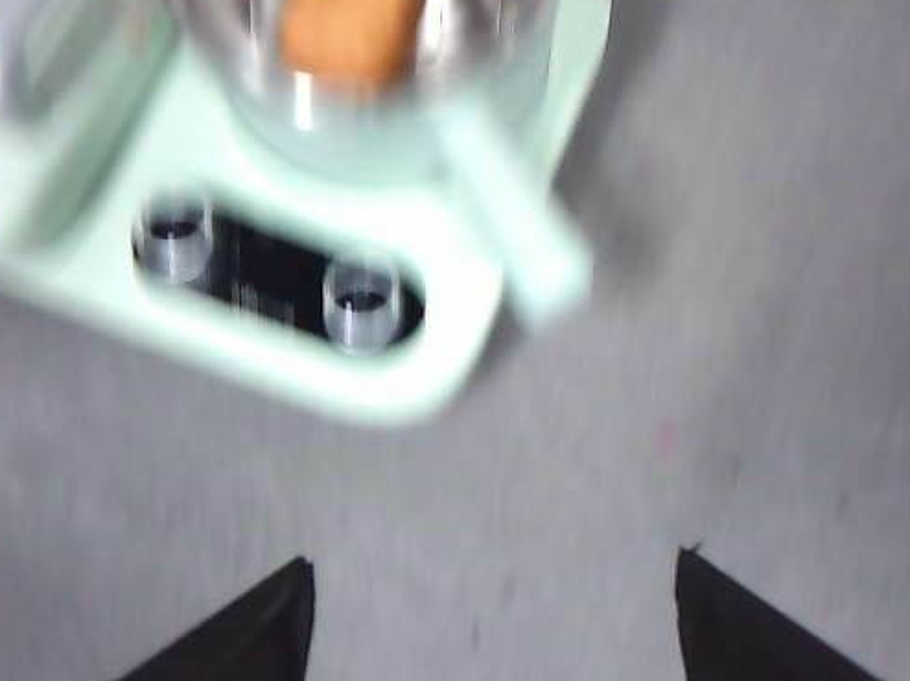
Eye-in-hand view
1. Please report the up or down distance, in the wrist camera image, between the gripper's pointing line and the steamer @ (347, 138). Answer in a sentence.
Moving 4.5 centimetres up aligns it.
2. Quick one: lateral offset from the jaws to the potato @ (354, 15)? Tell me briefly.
Something like 5.1 centimetres to the left.
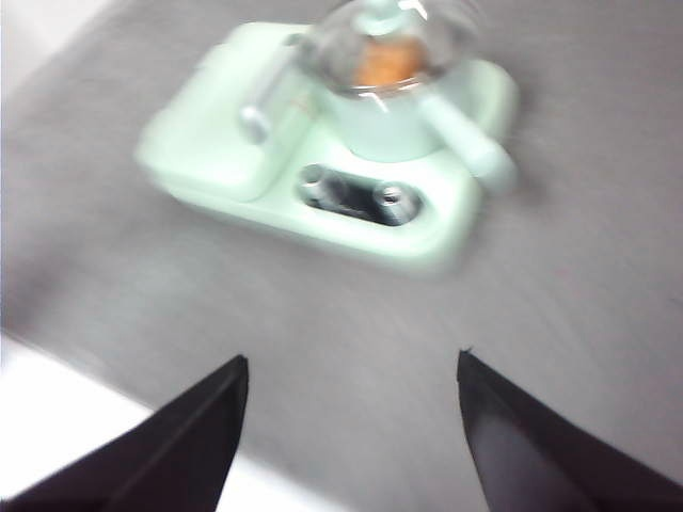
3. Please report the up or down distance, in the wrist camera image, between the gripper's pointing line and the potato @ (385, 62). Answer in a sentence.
Moving 7.6 centimetres up aligns it.
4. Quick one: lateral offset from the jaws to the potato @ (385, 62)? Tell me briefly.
Something like 3.3 centimetres to the right.
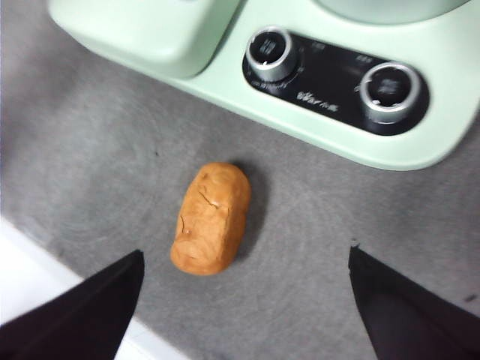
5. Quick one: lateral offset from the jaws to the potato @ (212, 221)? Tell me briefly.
Something like 2.6 centimetres to the left.
